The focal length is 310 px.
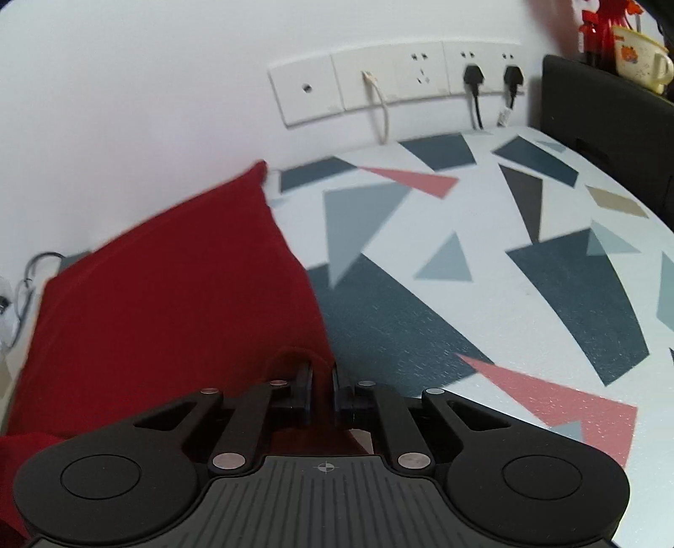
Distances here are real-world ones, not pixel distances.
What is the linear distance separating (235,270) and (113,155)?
1.041ft

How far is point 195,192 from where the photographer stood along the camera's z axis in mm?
456

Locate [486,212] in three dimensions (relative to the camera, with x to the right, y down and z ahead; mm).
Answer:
(169, -84, 283)

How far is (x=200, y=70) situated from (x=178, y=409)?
0.438 meters

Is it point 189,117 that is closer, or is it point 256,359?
point 256,359

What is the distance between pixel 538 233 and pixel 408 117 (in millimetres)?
278

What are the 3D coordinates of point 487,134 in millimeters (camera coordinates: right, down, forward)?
(266, -256, 407)

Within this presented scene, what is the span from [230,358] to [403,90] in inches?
16.70

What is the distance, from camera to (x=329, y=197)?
0.363m

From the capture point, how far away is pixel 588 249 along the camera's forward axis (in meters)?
0.218

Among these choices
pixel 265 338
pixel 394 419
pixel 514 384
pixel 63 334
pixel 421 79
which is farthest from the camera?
pixel 421 79

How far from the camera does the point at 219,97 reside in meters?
0.365

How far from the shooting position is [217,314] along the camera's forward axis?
26.2 cm

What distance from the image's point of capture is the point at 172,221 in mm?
407

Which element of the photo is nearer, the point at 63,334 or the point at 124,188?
the point at 63,334

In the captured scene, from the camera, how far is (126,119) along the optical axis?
35.2 cm

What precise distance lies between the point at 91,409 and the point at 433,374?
26.3 cm

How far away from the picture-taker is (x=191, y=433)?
6.7 cm

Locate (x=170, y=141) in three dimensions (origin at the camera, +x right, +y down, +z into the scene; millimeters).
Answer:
(-217, -227, 393)

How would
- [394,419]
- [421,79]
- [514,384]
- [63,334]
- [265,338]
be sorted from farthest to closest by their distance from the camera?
[421,79]
[63,334]
[265,338]
[514,384]
[394,419]

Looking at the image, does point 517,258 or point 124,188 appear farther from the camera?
point 124,188

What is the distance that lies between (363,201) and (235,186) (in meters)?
0.192

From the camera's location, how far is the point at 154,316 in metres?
0.281
